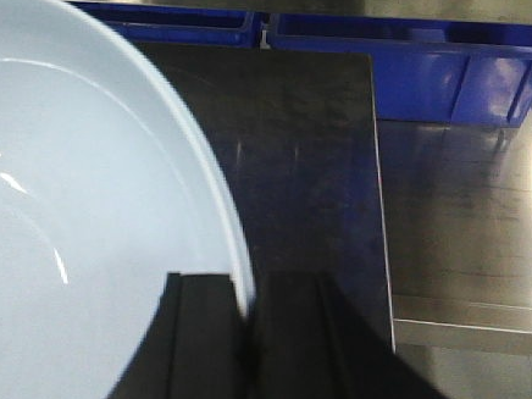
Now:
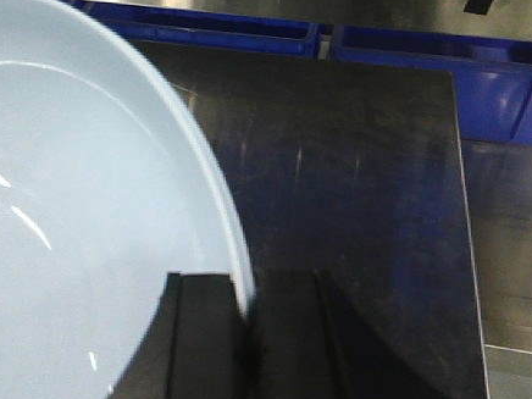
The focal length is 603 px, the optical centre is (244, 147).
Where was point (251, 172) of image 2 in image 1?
hidden
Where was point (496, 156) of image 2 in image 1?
[436, 136]
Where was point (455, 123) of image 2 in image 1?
[372, 106]
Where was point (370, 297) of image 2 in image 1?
hidden
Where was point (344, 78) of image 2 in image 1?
[263, 66]
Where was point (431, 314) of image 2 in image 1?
hidden
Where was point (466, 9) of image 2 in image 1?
out of view
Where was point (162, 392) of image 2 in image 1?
on the gripper
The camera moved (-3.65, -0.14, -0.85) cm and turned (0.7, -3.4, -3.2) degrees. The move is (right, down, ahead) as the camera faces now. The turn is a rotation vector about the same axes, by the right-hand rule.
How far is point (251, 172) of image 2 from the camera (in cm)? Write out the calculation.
In image 1: hidden, so can't triangulate
Depth by eye ≈ 43.7 cm
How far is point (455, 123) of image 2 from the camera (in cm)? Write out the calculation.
In image 1: (372, 106)
Lens distortion: small
Corrected for the turn = (372, 106) rotated by (-0.7, 3.4, 3.2) degrees = (412, 121)
Shift in x = 412 - 455 = -43 px
Pixels from centre = 412 - 244 = 168 px
Depth = (focal length * move right - pixels from centre * move ahead) / shift = (603 * (-3.65) - 168 * (-0.85)) / (-43) = (-2200.95 - (-142.8)) / (-43) = -2058.15 / (-43) = 47.9 cm
